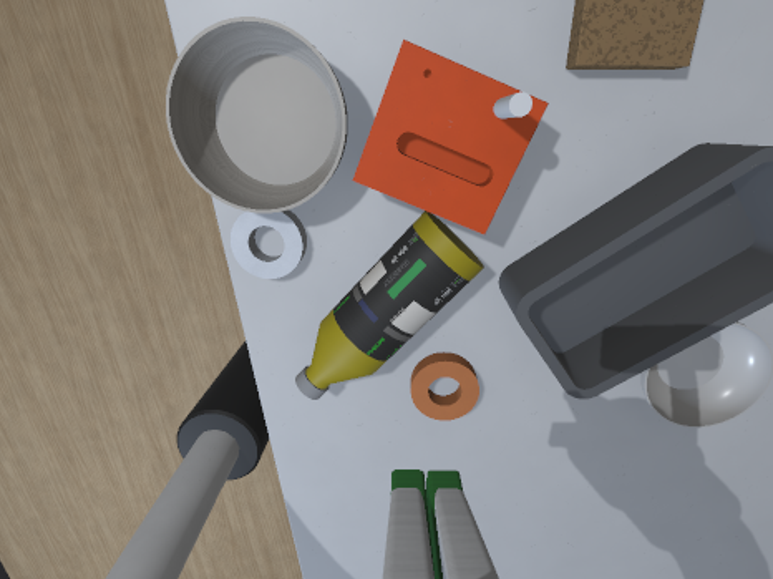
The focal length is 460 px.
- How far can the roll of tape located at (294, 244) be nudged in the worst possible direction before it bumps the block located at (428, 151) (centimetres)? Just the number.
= 6.9
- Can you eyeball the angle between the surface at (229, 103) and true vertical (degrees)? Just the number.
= 90
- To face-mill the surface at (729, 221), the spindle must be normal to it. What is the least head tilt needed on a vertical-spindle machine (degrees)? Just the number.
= 0
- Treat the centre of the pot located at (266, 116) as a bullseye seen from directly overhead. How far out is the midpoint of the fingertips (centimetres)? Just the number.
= 13.9
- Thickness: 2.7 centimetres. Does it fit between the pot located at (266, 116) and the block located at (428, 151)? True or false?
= false
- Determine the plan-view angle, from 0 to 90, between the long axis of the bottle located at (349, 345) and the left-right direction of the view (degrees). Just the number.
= 48
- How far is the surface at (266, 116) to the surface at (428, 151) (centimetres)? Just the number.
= 14.0
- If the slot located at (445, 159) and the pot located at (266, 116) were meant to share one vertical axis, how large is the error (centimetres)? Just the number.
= 13.7
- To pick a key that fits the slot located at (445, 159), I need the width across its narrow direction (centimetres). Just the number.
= 1.6
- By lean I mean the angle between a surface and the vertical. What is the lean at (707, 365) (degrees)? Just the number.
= 90
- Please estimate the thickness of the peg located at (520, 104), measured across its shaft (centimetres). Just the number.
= 1.3
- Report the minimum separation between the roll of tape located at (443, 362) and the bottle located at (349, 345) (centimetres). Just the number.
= 3.8
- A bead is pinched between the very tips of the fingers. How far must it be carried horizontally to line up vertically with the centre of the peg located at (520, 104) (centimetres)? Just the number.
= 10.5
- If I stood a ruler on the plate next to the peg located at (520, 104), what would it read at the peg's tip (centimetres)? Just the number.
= 5.2
